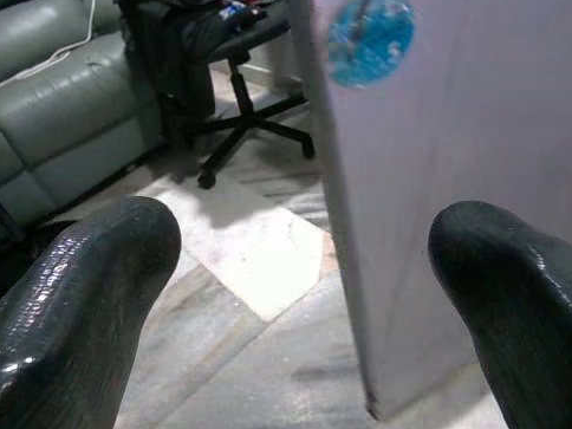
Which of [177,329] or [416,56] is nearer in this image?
[416,56]

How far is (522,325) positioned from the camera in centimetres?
7.5

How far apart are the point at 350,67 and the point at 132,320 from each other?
0.299 metres

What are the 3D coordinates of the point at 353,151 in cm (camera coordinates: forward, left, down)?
(38.7, -5.5, -5.0)

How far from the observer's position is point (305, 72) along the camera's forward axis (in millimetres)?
355

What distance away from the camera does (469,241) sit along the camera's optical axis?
8.9 cm

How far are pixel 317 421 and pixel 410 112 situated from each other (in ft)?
2.225

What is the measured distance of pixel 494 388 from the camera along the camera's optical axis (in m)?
0.088

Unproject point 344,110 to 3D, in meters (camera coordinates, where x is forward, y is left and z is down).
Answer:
(0.362, -0.044, -0.079)

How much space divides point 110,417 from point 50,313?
26 mm

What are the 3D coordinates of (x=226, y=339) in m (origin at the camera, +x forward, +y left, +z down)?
(1.065, 0.131, 0.274)

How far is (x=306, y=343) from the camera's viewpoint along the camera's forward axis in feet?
3.320

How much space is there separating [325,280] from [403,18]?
83.7 centimetres

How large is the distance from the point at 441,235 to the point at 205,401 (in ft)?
3.147

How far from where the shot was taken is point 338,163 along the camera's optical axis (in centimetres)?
39.0

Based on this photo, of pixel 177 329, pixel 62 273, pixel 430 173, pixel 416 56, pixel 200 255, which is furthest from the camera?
pixel 200 255

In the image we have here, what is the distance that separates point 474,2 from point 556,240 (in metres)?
0.349

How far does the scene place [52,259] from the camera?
0.232 ft

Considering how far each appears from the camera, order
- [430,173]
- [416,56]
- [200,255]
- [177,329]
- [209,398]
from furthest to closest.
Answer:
[200,255], [177,329], [209,398], [430,173], [416,56]

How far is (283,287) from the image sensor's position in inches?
44.93

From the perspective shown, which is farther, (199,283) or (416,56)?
(199,283)

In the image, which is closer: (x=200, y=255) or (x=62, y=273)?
(x=62, y=273)

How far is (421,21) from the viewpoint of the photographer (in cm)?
35.2
